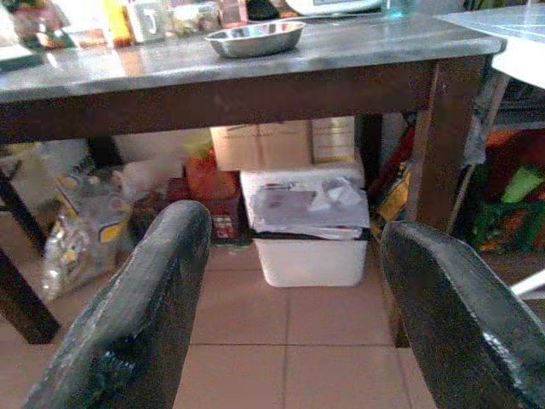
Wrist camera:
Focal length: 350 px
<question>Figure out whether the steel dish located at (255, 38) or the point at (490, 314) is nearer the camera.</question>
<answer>The point at (490, 314)</answer>
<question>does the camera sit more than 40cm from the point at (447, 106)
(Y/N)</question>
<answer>Y</answer>
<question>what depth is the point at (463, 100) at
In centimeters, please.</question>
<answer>50.3cm</answer>
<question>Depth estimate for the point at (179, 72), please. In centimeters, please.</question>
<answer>49.4cm</answer>
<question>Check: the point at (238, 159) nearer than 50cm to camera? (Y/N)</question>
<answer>N</answer>
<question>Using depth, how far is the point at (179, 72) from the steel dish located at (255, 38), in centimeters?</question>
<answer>11.9cm</answer>
